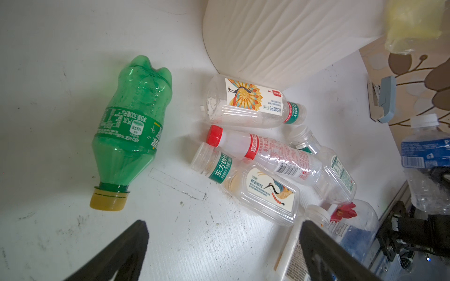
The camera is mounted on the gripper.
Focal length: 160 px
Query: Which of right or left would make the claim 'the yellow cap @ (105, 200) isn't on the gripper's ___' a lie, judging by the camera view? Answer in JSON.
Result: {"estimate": "left"}
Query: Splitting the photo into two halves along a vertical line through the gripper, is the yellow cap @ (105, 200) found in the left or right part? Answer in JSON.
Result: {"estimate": "left"}
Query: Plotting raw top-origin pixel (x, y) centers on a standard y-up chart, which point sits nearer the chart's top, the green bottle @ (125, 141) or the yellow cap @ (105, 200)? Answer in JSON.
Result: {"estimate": "the yellow cap"}
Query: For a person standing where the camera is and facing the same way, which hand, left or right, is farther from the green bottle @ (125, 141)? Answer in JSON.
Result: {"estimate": "right"}
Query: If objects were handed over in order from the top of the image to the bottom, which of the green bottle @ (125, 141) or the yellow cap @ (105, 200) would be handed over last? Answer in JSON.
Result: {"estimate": "the yellow cap"}
